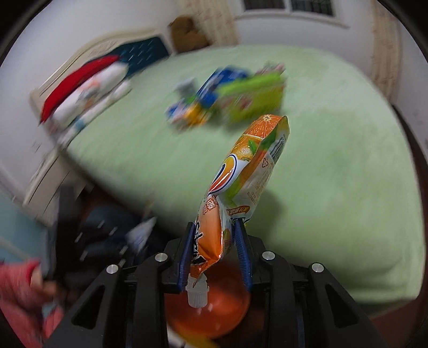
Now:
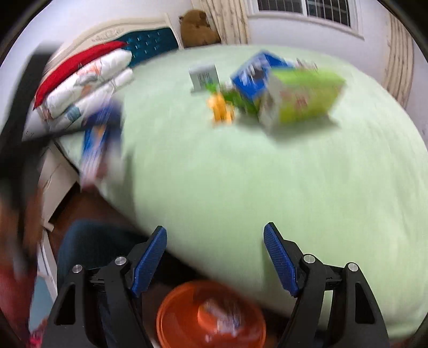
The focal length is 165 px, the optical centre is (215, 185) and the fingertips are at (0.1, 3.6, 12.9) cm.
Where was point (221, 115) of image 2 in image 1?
[194, 121]
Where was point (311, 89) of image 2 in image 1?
[249, 93]
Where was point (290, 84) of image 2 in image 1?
[229, 93]
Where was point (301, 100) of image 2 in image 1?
[244, 102]
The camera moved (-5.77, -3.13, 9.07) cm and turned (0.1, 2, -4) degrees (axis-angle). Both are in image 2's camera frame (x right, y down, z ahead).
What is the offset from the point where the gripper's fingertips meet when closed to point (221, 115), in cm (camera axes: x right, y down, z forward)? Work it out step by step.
Same point in image 1: (194, 121)
Lens distortion: too large to triangulate
Estimated depth ~ 23.2 cm
Right of the camera ~ 0.9 cm
Down from the camera ~ -10.5 cm
Offset = (right, down, depth) - fingertips = (0.9, -10.5, 23.2) - (0.1, 3.6, 12.9) = (0.8, -14.1, 10.3) cm
Would the fingertips close on that exact spot? no
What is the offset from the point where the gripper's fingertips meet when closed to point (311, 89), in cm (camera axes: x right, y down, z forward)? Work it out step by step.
Same point in image 1: (249, 93)
Lens distortion: too large to triangulate
Estimated depth ~ 15.9 cm
Right of the camera ~ 12.3 cm
Down from the camera ~ -12.5 cm
Offset = (right, down, depth) - fingertips = (12.3, -12.5, 15.9) - (0.1, 3.6, 12.9) = (12.2, -16.1, 3.0) cm
Would the fingertips close on that exact spot? no
